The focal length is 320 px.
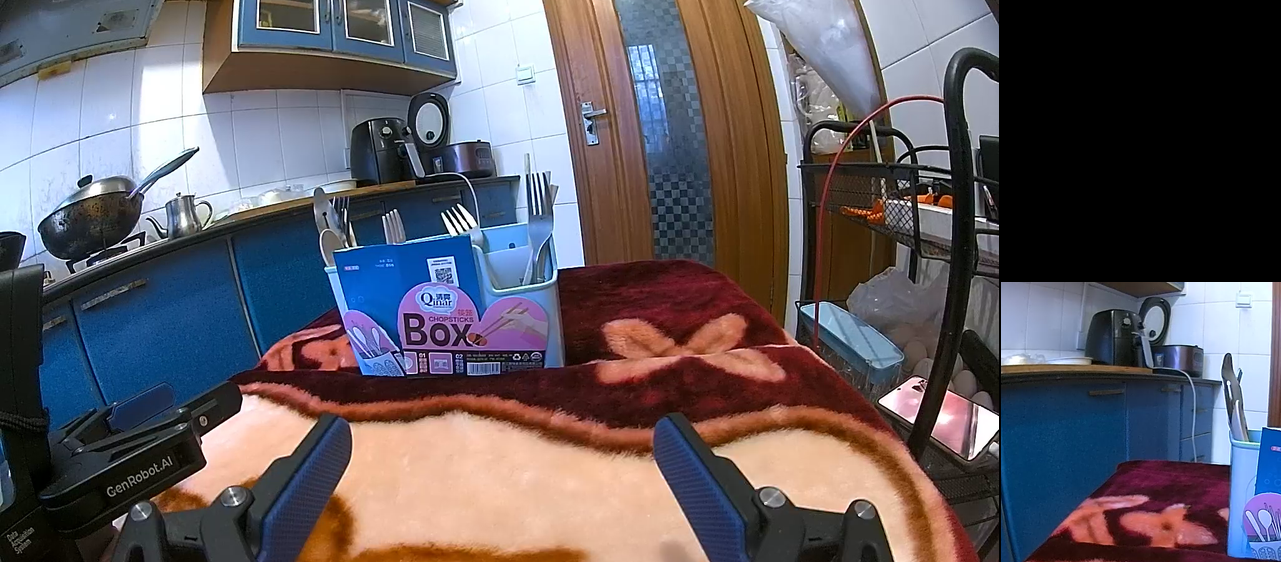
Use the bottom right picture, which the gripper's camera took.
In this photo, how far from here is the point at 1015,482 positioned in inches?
25.67

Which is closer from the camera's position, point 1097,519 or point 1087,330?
point 1097,519

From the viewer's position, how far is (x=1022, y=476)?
0.67 metres

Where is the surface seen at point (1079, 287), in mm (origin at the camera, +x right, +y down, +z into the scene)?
(-320, -671, 1436)

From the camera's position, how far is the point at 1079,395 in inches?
32.08

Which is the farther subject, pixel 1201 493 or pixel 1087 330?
pixel 1087 330

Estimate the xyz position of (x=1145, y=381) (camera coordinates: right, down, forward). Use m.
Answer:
(0.012, -0.138, 1.070)

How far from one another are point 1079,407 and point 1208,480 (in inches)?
18.16

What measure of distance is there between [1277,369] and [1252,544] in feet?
4.49

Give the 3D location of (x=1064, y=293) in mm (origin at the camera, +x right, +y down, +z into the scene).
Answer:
(-368, -611, 1370)

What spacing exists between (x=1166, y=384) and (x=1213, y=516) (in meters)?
0.90

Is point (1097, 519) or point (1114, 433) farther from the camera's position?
point (1114, 433)

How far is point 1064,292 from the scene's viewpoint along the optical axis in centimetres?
137.1

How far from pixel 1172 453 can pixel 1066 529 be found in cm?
96.0

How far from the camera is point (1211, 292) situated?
1.61 metres

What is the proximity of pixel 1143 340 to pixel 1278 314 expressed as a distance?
693mm

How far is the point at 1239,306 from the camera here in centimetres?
153.5

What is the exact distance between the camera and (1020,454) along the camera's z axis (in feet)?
2.18

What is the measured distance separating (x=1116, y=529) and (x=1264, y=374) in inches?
54.28

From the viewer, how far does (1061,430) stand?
2.520 feet

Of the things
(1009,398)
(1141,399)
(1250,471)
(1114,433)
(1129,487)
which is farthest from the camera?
(1141,399)

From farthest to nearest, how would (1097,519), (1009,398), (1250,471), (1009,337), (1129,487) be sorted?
(1009,337)
(1009,398)
(1129,487)
(1097,519)
(1250,471)

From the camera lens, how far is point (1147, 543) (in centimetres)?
30.7
